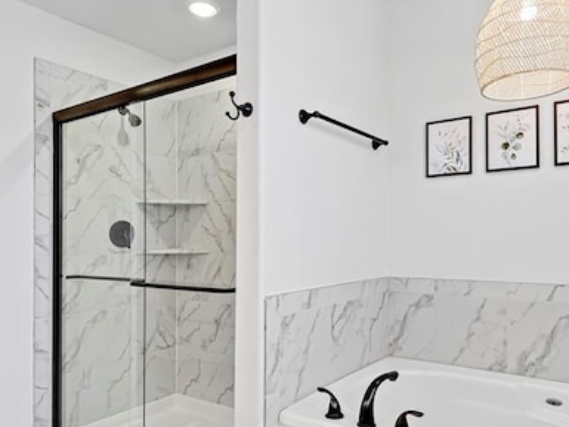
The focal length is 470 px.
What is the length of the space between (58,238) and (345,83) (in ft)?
6.38

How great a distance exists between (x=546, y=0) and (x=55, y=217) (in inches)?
109

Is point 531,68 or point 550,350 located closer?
point 531,68

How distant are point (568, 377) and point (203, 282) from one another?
5.99 feet

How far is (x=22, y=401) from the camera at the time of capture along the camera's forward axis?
2.77 m

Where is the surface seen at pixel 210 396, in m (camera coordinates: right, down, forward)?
(-0.40, 1.00, 2.58)

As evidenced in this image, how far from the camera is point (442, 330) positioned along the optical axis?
94.1 inches

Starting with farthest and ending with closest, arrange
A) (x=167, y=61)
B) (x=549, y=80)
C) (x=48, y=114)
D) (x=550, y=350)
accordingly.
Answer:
(x=167, y=61) → (x=48, y=114) → (x=550, y=350) → (x=549, y=80)

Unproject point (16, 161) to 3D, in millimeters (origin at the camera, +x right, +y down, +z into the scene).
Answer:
(-1486, -279, 2861)

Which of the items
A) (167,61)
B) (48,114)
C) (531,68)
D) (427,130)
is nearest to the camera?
(531,68)

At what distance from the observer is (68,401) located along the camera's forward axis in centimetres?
290

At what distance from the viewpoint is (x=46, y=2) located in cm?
294

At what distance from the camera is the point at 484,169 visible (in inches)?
91.5

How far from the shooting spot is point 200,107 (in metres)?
2.48

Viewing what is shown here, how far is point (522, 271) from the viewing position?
2.17 m

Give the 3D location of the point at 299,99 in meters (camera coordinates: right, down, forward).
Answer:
(0.07, -0.47, 2.02)

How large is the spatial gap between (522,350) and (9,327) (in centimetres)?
270

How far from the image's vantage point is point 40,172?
9.77 ft

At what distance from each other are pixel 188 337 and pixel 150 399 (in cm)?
42

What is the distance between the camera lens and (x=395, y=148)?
8.75ft

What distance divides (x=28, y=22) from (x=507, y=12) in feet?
8.77

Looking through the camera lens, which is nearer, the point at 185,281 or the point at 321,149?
the point at 321,149

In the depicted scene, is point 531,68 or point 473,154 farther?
point 473,154
